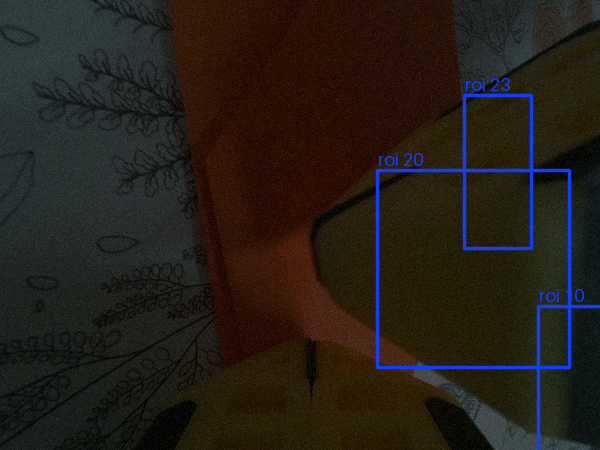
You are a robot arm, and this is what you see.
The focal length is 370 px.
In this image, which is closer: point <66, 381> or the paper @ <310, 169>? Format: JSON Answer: {"estimate": "point <66, 381>"}
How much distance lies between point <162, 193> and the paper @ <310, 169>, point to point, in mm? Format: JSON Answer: {"estimate_mm": 35}
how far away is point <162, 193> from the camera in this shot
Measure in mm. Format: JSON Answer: {"estimate_mm": 73}
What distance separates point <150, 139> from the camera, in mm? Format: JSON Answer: {"estimate_mm": 71}
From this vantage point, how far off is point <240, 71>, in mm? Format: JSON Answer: {"estimate_mm": 78}
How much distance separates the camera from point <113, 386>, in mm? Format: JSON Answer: {"estimate_mm": 70}
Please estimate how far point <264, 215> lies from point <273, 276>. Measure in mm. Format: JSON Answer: {"estimate_mm": 15}
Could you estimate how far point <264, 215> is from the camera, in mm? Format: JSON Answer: {"estimate_mm": 84}
